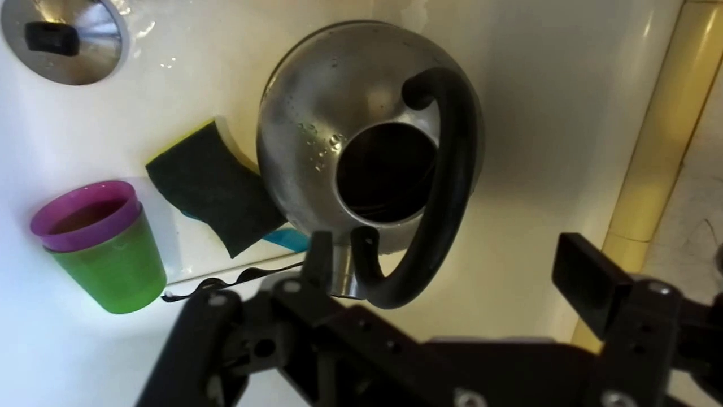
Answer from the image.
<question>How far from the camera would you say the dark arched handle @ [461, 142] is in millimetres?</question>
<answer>182</answer>
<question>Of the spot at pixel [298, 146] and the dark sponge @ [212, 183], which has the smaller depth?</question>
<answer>spot at pixel [298, 146]</answer>
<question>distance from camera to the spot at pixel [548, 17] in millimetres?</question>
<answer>319</answer>
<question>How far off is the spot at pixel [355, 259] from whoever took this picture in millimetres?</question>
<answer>285</answer>
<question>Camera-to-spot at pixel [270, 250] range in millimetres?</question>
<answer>435</answer>
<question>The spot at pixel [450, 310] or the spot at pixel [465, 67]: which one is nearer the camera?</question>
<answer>spot at pixel [465, 67]</answer>
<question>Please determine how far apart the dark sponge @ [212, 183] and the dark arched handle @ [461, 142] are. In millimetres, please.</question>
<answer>258</answer>
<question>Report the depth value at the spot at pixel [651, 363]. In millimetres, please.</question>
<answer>80</answer>
